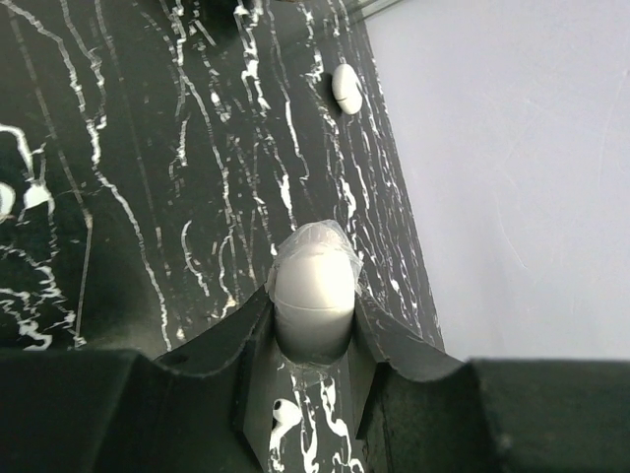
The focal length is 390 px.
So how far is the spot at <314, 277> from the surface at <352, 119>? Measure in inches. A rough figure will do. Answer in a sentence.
I'd say 15 inches.
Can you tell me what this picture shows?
A black gripper is closed around a smooth white object above a dark surface with white marble-like veins.
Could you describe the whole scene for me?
A black gripper reaches in from the bottom, with a white object between its fingers and some clear, film-like material around it. Beneath is a dark surface streaked with white veins, where a few other small white objects can be seen. A plain pale surface fills the right side of the view.
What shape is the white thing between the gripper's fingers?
It is a rounded oval, a bit like an egg.
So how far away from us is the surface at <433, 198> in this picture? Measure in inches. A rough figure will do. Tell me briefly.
Close to 27 inches.
